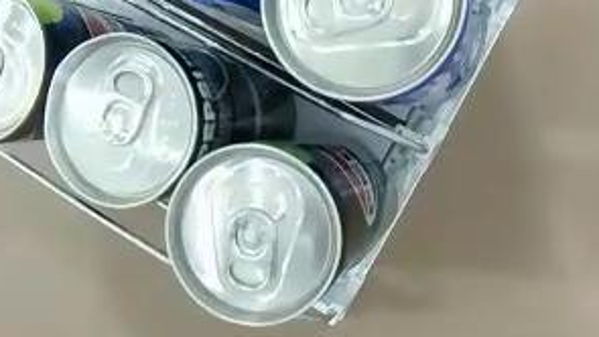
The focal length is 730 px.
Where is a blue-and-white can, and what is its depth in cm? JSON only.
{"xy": [368, 19], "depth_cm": 17.8}
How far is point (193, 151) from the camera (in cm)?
20.6
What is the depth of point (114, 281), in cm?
35.3
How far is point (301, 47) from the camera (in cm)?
18.0
